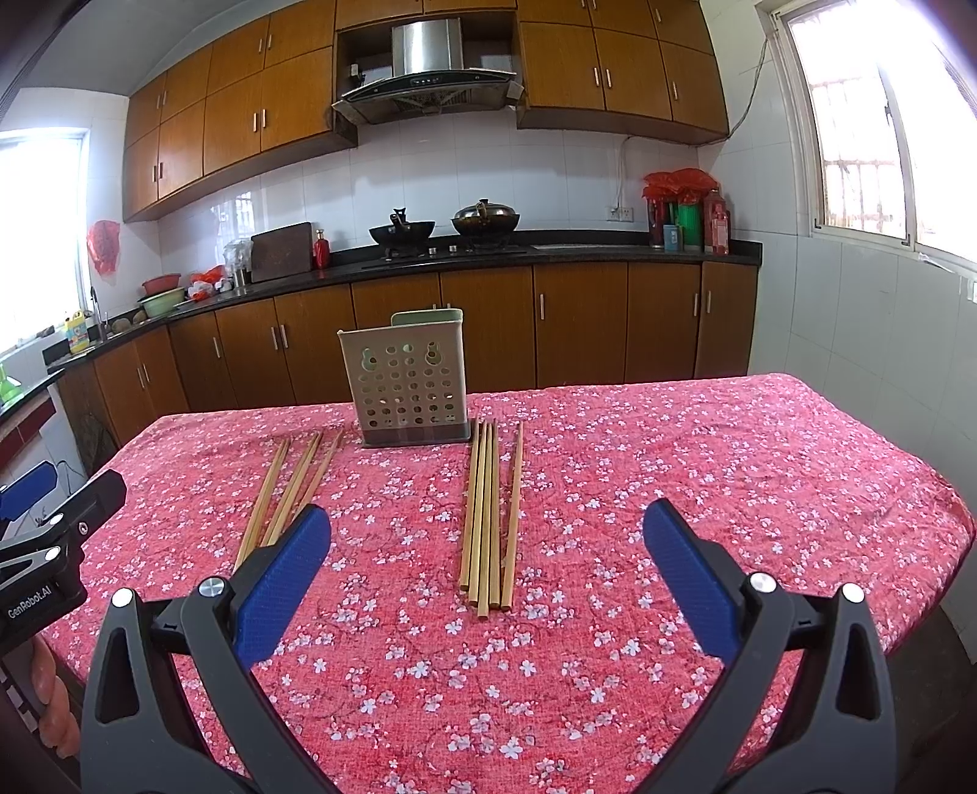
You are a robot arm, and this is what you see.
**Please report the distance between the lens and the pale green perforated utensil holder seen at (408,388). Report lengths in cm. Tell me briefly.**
It's about 37.9cm away.

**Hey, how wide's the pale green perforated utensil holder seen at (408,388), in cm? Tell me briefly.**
Somewhere near 12.1cm.

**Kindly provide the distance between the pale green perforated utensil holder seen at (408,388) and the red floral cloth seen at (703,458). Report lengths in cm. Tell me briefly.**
~31.4cm

